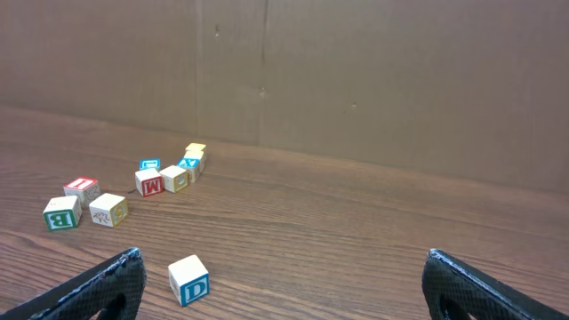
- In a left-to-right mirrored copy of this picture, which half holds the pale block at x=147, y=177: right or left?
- right
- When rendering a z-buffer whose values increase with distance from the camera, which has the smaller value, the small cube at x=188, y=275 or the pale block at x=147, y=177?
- the small cube
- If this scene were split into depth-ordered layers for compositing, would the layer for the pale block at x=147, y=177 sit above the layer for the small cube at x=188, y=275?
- no
